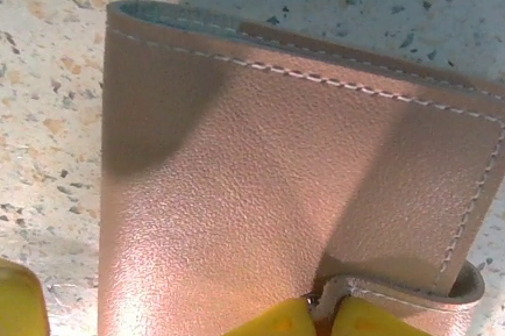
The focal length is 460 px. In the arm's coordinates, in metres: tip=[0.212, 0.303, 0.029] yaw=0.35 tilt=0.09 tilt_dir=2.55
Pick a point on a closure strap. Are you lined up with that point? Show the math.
Closure strap: at (411, 292)
Going straight down, the gripper lands at: (329, 268)
Offset right in the picture ~ 0.018 m
Offset up in the picture ~ 0.007 m, ignoring height (the point only appears below the landing spot because of the viewpoint)
Picture right, in the arm's axes = (cos(yaw), sin(yaw)) = (cos(0.35), sin(0.35)) = (0.939, 0.343)
Picture up, in the arm's axes = (-sin(yaw), cos(yaw)) = (-0.343, 0.939)
Move = offset right * picture right + offset up * picture up = 0.018 * (0.939, 0.343) + 0.007 * (-0.343, 0.939) = (0.015, 0.013) m
Goal = tip + move = (0.212, 0.303) + (0.015, 0.013) = (0.227, 0.316) m
Length of the move = sqrt(0.015**2 + 0.013**2) = 0.01985 m
Lined up (within 0.02 m)? 0.01985 < 0.02, so yes
